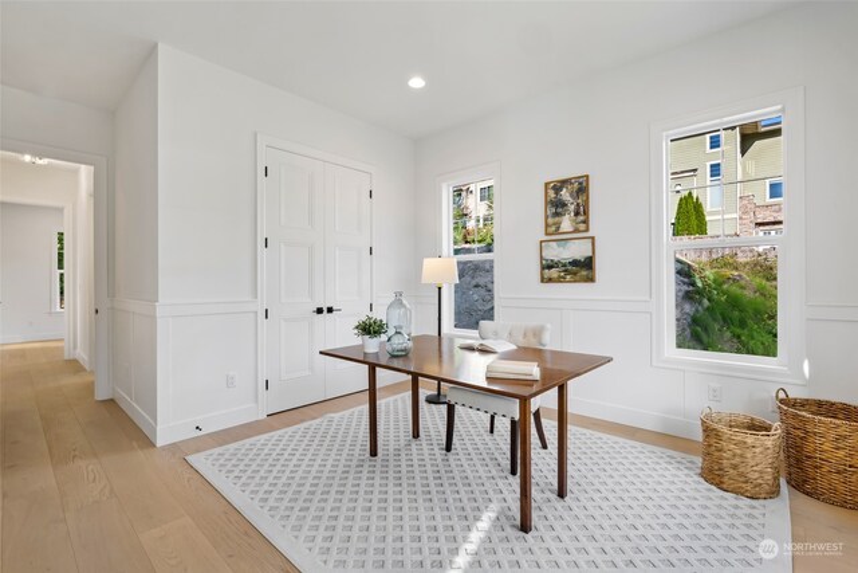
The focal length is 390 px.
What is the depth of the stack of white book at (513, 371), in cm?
180.9
